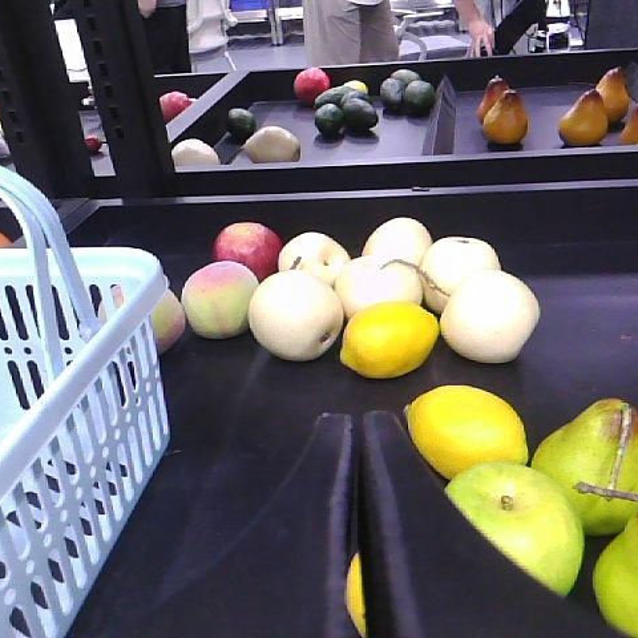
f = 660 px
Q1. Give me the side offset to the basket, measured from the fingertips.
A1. 14.5 cm left

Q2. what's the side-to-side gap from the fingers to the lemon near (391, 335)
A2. 3.7 cm right

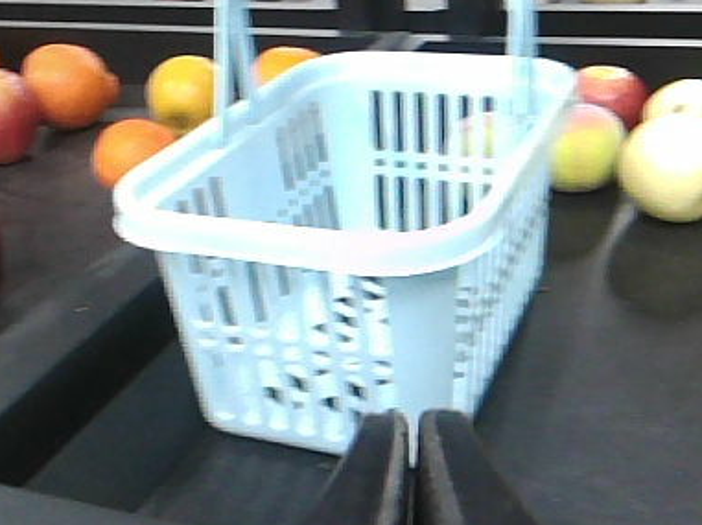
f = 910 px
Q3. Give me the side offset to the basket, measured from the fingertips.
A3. 4.8 cm left

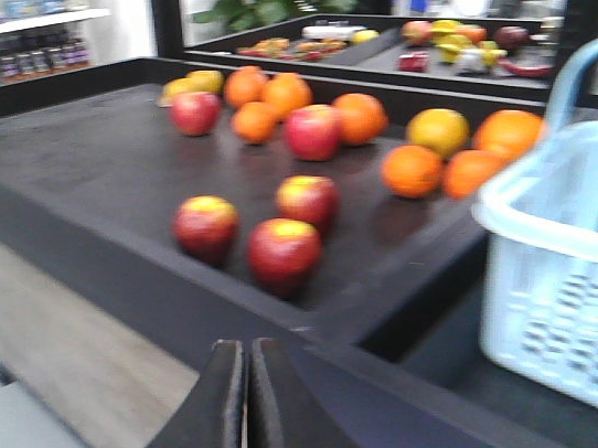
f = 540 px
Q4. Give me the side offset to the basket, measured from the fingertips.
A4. 22.6 cm right

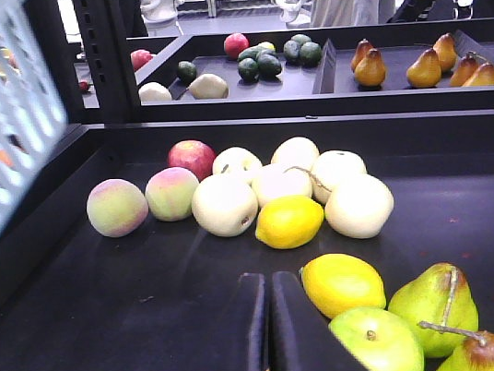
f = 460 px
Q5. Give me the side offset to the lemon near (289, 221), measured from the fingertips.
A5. 3.5 cm right

